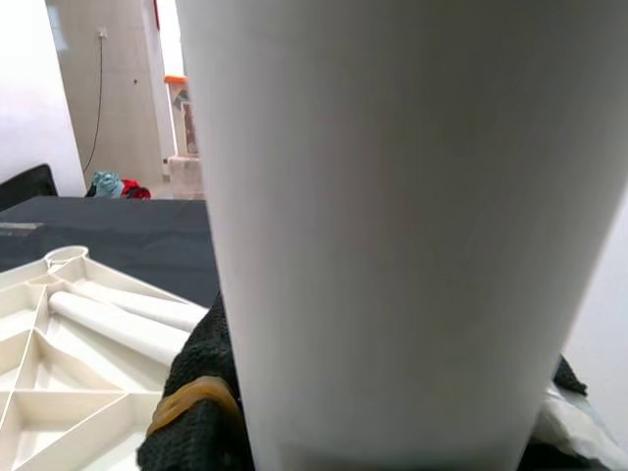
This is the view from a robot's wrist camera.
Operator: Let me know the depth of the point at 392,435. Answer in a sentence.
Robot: From the viewpoint of this photo, the point at 392,435 is 6.0 centimeters away.
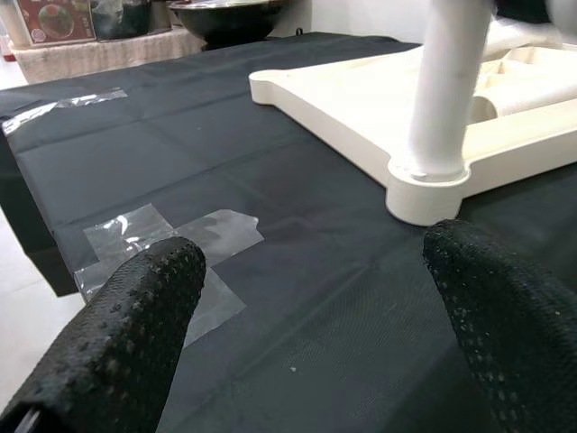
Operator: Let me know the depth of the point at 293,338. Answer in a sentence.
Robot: From the viewpoint of this photo, the point at 293,338 is 19.2 centimeters away.
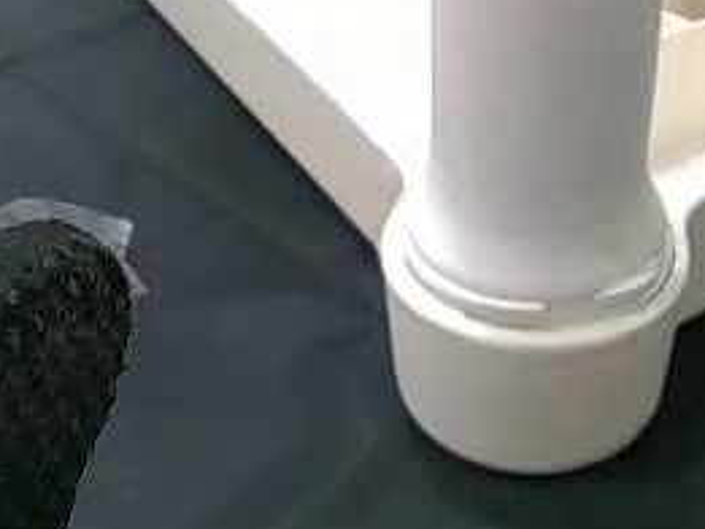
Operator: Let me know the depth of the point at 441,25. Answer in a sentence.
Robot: From the viewpoint of this photo, the point at 441,25 is 15.8 centimeters away.
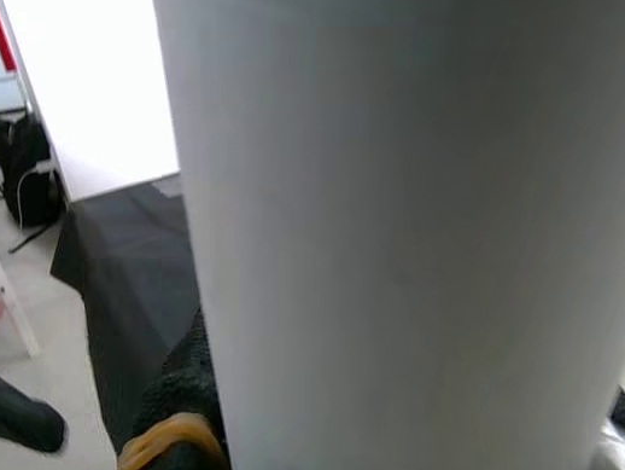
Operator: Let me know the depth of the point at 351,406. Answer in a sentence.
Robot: From the viewpoint of this photo, the point at 351,406 is 5.5 centimeters away.
